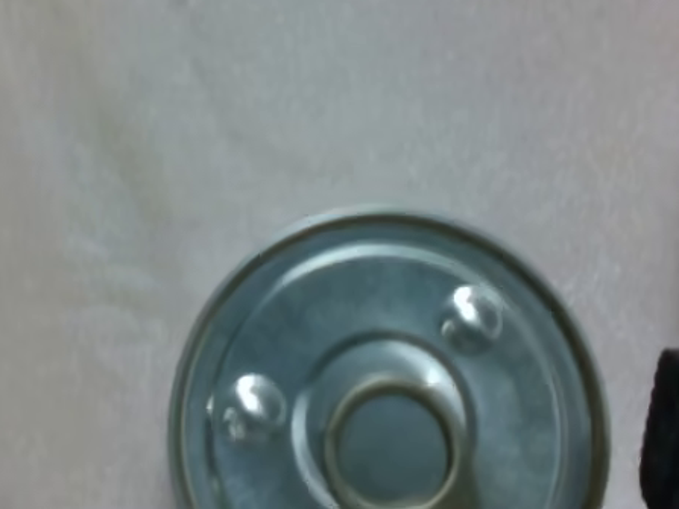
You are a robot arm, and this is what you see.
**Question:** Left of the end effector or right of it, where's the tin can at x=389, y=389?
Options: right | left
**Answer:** right

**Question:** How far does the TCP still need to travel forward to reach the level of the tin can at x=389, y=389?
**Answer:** 1.7 centimetres

